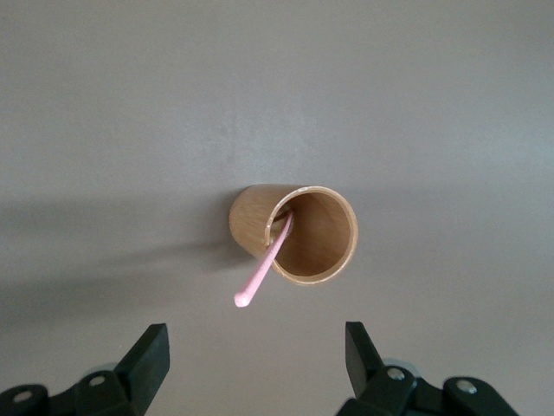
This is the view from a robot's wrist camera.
forward gap from the gripper tips along the gripper's axis to the orange-brown cup located at (318,249) = 0.154m
the pink chopstick located at (243,298) fingertip range = 0.019m
pre-approach TCP alignment for the orange-brown cup located at (318,249) = 0.049m right, 0.004m up
